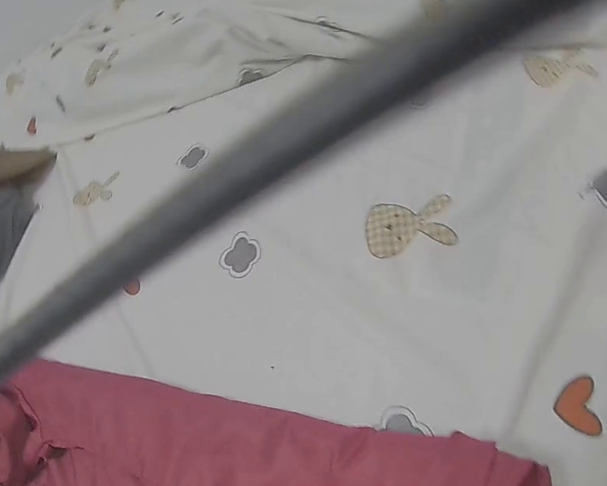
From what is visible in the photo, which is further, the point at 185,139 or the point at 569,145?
the point at 185,139

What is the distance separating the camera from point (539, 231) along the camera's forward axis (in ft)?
1.035

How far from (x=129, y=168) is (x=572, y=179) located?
547 mm

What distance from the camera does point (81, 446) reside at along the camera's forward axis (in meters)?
0.316

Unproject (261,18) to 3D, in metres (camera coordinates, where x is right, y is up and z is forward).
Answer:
(-0.050, 0.306, 0.534)

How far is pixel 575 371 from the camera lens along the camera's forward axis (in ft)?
0.820

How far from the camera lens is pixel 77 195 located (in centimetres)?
59.1

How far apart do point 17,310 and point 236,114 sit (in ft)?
1.355

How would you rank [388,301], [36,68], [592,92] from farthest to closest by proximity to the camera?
1. [36,68]
2. [592,92]
3. [388,301]

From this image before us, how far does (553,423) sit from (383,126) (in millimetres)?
325

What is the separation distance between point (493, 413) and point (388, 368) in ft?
0.275

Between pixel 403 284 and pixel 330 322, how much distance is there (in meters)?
0.068

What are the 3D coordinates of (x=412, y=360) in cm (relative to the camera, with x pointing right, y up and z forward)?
(8.3, -8.5, 29.2)

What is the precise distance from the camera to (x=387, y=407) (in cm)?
27.9

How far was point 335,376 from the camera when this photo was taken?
304 millimetres

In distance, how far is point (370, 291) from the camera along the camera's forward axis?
0.336 m

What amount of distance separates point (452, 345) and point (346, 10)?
42.1 centimetres

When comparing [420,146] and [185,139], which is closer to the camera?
[420,146]

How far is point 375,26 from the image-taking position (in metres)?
0.475

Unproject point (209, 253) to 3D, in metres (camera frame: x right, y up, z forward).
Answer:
(-0.098, -0.009, 0.421)

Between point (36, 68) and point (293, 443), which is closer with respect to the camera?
point (293, 443)

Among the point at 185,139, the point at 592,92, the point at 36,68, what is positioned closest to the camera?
the point at 592,92

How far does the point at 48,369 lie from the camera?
380mm
